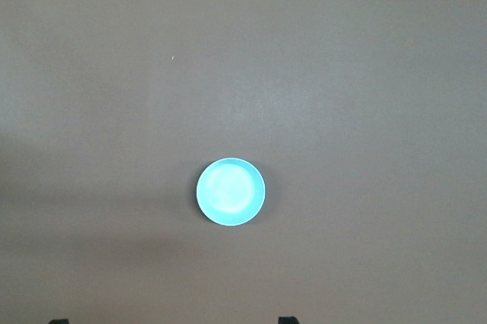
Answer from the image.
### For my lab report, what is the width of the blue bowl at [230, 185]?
0.121 meters

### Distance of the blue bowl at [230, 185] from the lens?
0.653 meters

